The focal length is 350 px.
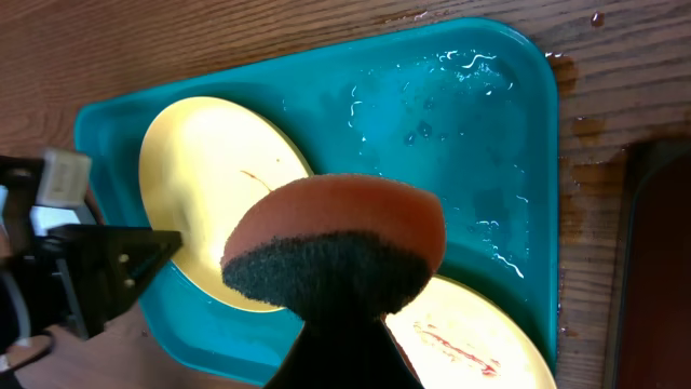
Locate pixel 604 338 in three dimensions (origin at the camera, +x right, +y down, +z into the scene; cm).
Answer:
(16.5, 9.2, 21.9)

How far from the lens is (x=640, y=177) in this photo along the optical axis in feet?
0.565

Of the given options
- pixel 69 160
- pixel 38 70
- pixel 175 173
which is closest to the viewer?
pixel 69 160

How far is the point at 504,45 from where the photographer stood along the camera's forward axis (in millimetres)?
182

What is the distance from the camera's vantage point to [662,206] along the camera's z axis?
174mm

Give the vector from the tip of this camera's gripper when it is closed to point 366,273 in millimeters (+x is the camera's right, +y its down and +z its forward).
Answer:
(5, -18, -22)

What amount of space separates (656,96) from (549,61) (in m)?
0.052

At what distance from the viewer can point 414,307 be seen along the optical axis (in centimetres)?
25.7

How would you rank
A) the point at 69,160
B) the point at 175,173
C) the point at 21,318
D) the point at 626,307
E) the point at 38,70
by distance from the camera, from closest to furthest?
the point at 626,307 → the point at 21,318 → the point at 69,160 → the point at 175,173 → the point at 38,70

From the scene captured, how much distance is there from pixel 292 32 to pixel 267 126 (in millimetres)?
65

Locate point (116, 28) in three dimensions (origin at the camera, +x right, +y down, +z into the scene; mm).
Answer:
(-192, -140, 295)

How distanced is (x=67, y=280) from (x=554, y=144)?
30.9 cm

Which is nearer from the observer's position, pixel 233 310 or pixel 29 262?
pixel 29 262

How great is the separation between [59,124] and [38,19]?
0.336 ft

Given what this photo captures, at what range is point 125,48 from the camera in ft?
0.978

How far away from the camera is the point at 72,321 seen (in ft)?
0.788

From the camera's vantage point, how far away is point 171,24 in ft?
0.887

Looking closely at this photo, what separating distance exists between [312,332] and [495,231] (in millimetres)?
182

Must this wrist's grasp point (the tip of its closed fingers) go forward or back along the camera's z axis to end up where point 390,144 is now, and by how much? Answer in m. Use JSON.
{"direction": "forward", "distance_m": 0.136}

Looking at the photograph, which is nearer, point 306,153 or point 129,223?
point 306,153

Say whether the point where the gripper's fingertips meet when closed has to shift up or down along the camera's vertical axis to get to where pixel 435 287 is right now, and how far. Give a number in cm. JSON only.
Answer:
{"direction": "down", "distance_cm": 3.1}

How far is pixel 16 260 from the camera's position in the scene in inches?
9.04

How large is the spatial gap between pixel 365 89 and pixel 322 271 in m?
0.173

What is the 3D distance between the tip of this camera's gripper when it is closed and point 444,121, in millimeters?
154

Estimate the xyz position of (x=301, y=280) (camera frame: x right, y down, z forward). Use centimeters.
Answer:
(-0.9, 1.9, 7.5)

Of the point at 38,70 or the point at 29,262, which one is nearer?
the point at 29,262

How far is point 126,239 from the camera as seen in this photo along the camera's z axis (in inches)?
10.69
